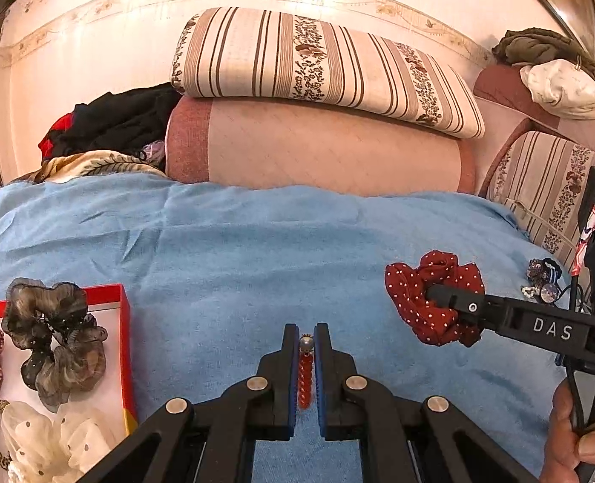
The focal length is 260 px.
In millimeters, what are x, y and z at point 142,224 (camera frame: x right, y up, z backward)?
(-215, 27, -319)

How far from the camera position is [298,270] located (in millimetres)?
289

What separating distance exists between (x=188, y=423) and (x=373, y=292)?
247 mm

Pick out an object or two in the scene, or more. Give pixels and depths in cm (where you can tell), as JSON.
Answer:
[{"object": "red bead strand", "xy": [306, 383]}, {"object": "blue blanket", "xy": [241, 251], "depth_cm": 30.6}, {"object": "red box", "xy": [117, 296], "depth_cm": 20.3}, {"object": "red dotted scrunchie", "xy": [432, 277], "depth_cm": 15.2}, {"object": "grey scrunchie", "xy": [56, 341]}]

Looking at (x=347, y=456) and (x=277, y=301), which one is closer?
(x=347, y=456)

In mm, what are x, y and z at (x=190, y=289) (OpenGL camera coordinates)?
(-109, -47, -247)

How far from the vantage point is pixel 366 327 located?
23.8 centimetres

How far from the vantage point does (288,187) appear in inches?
20.19

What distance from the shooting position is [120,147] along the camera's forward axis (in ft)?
1.539

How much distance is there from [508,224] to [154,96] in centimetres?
96.8

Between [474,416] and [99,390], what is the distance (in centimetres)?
31.9

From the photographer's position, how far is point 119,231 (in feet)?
0.934

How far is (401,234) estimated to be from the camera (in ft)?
1.319

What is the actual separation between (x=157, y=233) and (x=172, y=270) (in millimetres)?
63

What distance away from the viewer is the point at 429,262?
0.160m

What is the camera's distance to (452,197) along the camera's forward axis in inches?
22.68

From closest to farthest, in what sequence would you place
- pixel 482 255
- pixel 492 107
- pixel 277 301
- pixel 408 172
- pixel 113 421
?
1. pixel 113 421
2. pixel 277 301
3. pixel 482 255
4. pixel 408 172
5. pixel 492 107

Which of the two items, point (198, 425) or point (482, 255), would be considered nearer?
point (198, 425)
